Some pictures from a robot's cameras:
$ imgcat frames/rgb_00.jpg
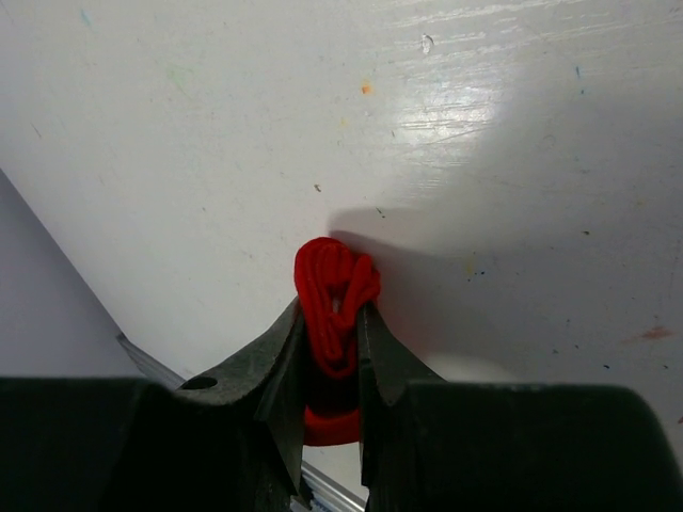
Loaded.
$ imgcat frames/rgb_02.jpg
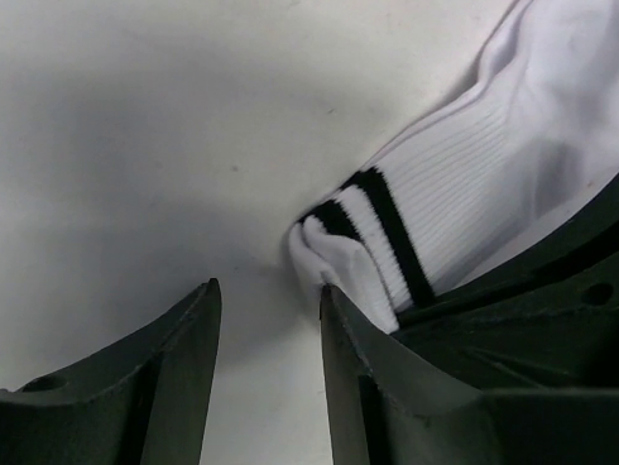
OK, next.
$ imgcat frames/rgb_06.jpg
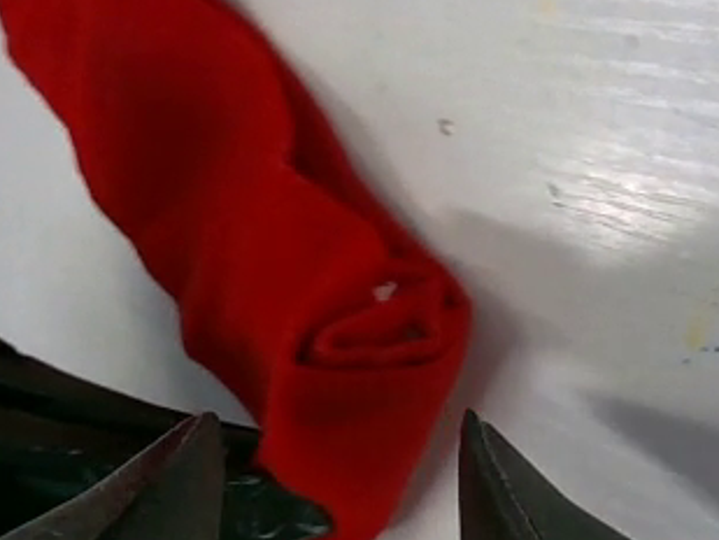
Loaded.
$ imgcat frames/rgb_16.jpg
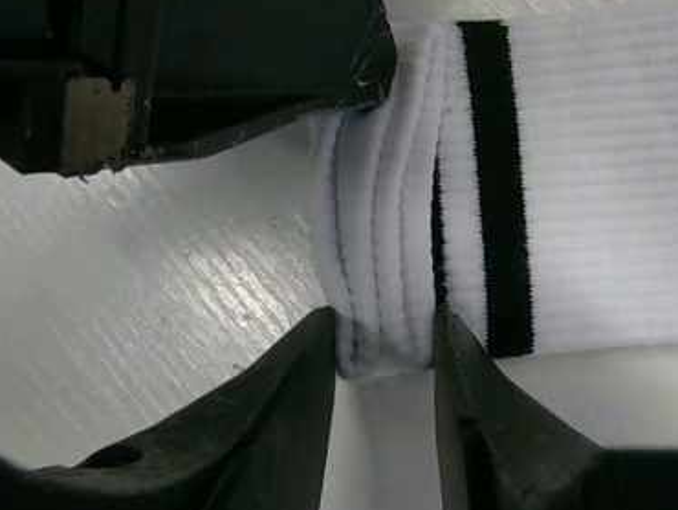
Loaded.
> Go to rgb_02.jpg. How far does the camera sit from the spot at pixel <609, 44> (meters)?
0.213 meters
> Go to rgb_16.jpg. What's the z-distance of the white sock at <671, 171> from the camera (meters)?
0.147 meters
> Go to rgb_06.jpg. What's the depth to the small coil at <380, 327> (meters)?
0.166 meters
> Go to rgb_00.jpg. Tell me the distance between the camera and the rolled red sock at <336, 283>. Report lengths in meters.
0.138 meters
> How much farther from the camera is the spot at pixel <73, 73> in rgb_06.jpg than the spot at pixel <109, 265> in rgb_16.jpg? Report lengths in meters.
0.069 meters
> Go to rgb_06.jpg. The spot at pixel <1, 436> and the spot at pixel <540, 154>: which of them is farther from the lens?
The spot at pixel <1, 436>
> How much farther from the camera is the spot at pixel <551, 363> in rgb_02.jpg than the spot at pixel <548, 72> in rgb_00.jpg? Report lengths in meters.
0.081 meters
